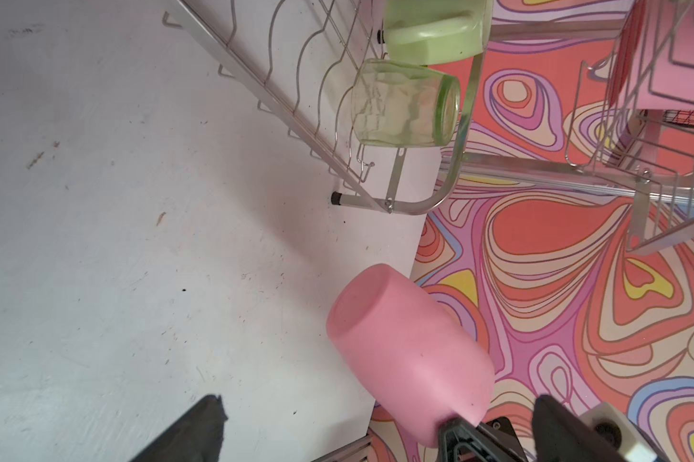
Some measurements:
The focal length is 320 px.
**Is the pink tumbler located at x=414, y=358's width under 20 cm? Return a boolean.**
True

**How much distance separates the camera from the dish rack (centimeters)? Roughly is fine.**
33 cm

**What's the depth of the pale-green mug located at x=439, y=8 in this frame (centimeters)? Roughly is fine.**
32 cm

